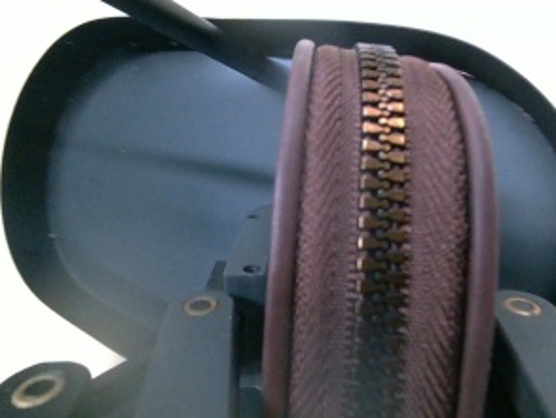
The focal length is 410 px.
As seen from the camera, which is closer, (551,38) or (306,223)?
(306,223)

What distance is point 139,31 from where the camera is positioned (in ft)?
0.71

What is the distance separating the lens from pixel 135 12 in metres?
0.14

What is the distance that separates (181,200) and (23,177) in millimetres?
115

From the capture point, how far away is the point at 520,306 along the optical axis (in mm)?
75

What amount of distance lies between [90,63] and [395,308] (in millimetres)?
247

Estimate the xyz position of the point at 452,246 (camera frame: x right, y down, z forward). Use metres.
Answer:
(0.027, 0.006, 0.063)

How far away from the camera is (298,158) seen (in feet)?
0.22

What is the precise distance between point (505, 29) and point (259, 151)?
0.353 ft

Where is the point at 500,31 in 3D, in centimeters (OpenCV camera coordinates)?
(7.9, -6.3, 14.2)

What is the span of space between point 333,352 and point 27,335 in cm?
27.9

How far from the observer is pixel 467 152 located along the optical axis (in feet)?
0.21

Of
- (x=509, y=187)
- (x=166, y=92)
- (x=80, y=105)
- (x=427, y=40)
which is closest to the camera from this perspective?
(x=427, y=40)

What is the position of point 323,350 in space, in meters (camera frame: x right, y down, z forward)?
(0.007, 0.022, 0.063)

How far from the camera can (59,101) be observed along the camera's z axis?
0.848 feet

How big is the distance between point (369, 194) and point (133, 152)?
0.646 feet

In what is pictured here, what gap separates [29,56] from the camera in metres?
0.30

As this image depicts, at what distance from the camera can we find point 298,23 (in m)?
0.14

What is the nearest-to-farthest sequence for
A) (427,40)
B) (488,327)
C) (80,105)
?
(488,327) → (427,40) → (80,105)

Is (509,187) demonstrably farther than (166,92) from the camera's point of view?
No

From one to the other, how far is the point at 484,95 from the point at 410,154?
0.10 metres

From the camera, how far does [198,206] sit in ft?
0.68

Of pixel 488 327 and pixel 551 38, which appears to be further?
pixel 551 38
